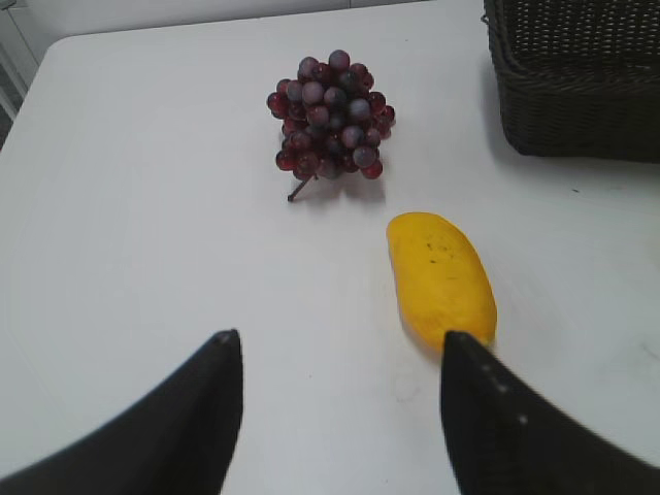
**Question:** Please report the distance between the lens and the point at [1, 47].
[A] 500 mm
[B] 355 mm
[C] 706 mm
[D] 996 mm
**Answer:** C

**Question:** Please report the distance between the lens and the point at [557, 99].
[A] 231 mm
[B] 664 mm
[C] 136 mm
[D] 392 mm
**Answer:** D

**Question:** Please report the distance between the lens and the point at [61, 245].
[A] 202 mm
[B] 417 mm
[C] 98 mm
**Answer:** B

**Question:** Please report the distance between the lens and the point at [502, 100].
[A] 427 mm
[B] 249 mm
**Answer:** A

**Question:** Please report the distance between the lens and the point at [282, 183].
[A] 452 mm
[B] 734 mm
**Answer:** A

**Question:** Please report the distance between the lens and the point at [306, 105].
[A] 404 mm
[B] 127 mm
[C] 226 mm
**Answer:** A

